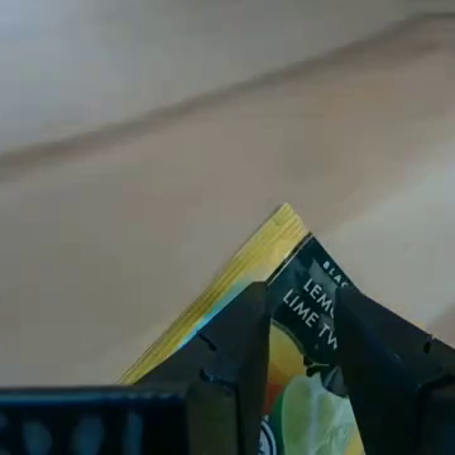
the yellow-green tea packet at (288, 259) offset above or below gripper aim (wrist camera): 14 millimeters up
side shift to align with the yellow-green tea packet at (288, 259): 5 millimeters left
